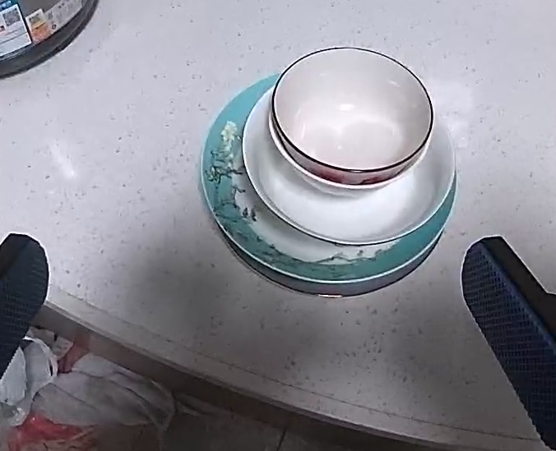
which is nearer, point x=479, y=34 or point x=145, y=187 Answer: point x=145, y=187
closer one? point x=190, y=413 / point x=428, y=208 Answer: point x=428, y=208
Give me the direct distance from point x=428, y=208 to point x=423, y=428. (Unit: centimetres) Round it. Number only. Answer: 16
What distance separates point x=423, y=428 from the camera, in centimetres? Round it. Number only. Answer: 33
